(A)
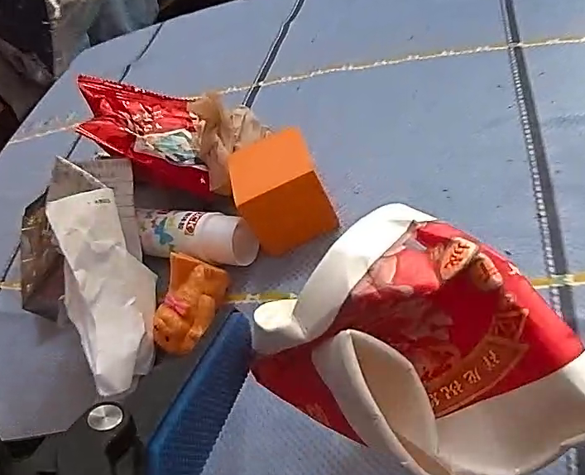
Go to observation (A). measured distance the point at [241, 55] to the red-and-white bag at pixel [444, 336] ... 12 inches
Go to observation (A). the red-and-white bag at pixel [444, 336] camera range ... 4 inches
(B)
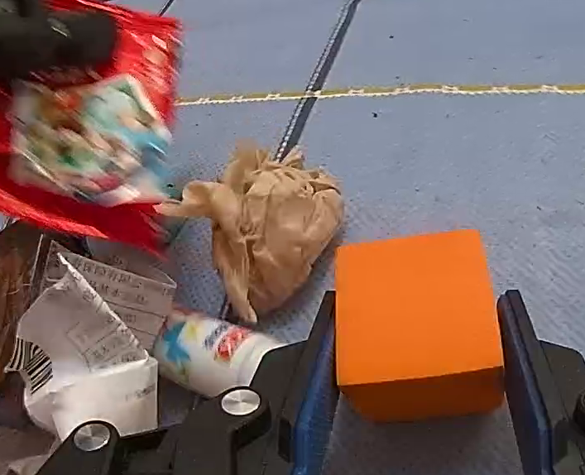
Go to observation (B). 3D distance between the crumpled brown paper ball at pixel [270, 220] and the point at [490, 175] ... 3 inches
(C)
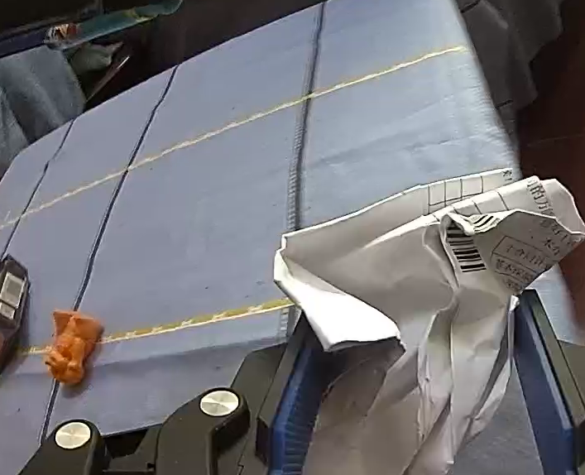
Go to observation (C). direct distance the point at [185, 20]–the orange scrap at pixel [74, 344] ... 24 inches
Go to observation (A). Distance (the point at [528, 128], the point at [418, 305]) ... 6 inches
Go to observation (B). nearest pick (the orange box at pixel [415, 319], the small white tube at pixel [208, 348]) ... the orange box
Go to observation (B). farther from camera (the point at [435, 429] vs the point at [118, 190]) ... the point at [118, 190]
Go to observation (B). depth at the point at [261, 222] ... 6 inches
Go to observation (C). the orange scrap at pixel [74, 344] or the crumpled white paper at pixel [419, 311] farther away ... the orange scrap
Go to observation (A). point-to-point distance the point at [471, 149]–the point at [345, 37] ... 6 inches
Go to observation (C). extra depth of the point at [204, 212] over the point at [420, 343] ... 8 inches
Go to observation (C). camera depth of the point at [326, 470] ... 4 inches
